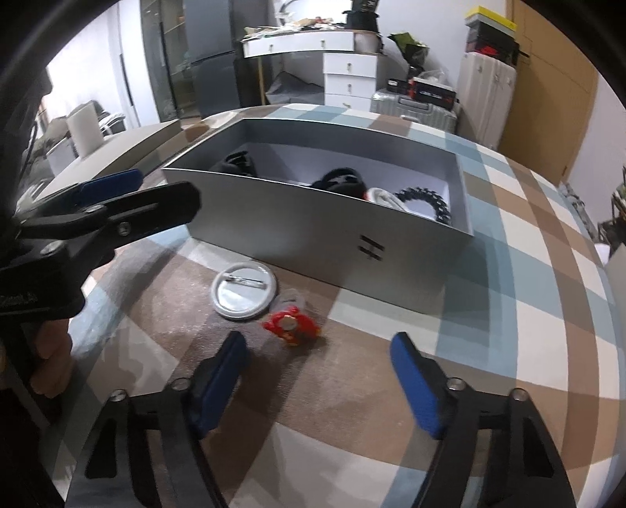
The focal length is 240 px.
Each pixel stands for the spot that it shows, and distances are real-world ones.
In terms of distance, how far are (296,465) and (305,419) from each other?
2.4 cm

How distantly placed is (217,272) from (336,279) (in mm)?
78

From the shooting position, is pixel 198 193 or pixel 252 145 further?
pixel 252 145

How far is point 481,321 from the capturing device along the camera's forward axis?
0.126 m

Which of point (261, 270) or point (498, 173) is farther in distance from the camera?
point (498, 173)

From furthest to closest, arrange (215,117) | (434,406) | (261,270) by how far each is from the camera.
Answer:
(215,117) → (261,270) → (434,406)

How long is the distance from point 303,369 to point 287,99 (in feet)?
5.979

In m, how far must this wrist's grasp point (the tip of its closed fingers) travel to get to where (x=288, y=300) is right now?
0.028

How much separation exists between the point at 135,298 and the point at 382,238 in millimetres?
166

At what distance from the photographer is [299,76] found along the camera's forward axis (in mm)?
1527

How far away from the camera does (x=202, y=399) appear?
6.2 centimetres

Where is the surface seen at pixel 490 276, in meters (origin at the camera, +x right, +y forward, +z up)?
(0.127, 0.147, -0.004)

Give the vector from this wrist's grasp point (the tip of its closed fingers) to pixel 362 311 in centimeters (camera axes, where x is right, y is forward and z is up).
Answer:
(2.3, 0.3, 1.4)

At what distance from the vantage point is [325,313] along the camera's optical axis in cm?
13.2

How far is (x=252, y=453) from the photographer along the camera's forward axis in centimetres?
8.5

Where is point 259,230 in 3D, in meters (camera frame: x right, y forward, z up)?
(-0.034, 0.131, 0.023)

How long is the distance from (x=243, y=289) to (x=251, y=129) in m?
0.141

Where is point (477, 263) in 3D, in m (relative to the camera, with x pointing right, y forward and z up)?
(0.118, 0.154, 0.006)

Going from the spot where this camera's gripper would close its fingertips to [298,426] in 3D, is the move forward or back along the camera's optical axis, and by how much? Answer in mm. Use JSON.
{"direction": "back", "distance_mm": 35}

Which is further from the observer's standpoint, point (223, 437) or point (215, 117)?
point (215, 117)

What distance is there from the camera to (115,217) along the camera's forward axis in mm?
57

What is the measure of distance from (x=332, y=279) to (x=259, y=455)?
0.103 m

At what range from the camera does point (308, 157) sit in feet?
0.606

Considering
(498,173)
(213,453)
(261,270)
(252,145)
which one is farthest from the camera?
(498,173)

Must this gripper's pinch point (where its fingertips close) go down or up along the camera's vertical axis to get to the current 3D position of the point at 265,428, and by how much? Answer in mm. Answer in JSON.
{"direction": "down", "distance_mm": 37}

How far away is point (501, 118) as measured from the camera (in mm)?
861

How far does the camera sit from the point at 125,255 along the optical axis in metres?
0.160
